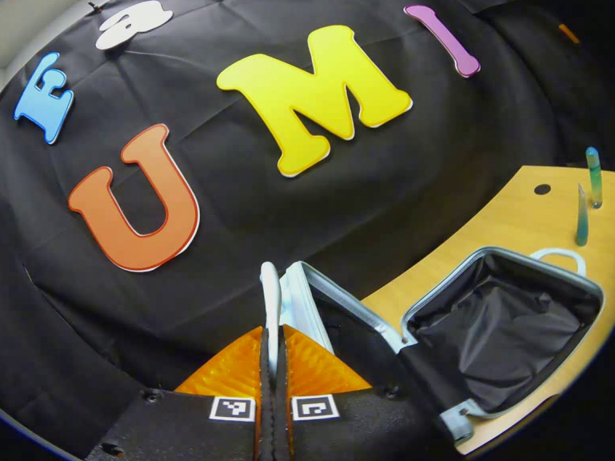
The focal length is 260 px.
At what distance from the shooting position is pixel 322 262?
0.508m

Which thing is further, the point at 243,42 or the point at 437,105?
the point at 437,105

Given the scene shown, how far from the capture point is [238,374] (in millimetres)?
85

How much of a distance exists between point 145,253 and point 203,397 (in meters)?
0.488

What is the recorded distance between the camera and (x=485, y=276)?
1.230ft

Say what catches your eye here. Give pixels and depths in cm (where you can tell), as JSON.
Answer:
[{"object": "thin white loop handle", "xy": [269, 303]}, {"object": "wooden tabletop", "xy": [485, 215], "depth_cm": 54.5}, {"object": "lid", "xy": [337, 319]}]

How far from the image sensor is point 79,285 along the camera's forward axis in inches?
15.64

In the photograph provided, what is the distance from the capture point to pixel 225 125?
0.430 meters

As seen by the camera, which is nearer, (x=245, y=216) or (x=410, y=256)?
(x=245, y=216)

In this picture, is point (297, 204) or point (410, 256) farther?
point (410, 256)

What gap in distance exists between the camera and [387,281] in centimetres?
55.1

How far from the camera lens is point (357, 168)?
0.479 m

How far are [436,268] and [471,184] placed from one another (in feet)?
0.846

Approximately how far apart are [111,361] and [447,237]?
0.904 metres

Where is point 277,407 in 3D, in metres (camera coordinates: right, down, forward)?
(-0.007, 0.069, 0.067)

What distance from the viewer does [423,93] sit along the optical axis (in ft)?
1.523

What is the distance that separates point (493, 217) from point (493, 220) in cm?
1.1

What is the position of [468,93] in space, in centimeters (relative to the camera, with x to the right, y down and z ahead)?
(45.1, -40.1, 48.1)
